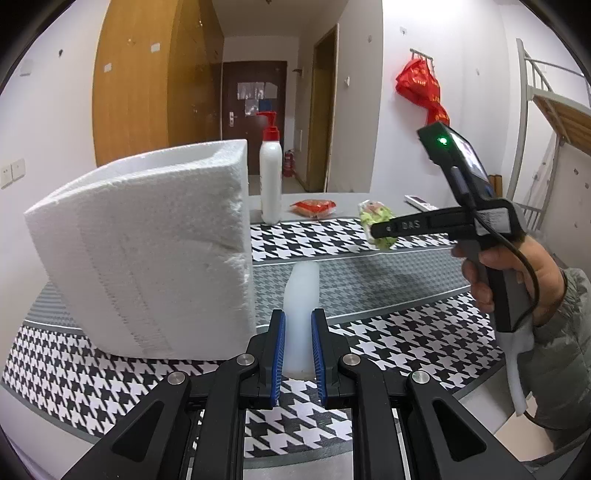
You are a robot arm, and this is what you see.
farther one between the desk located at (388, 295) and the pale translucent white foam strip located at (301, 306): The desk.
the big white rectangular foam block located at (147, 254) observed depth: 11.0 cm.
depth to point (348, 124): 153.9 cm.
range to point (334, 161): 192.5 cm.
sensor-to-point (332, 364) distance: 7.9 cm.
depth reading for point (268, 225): 40.2 cm.
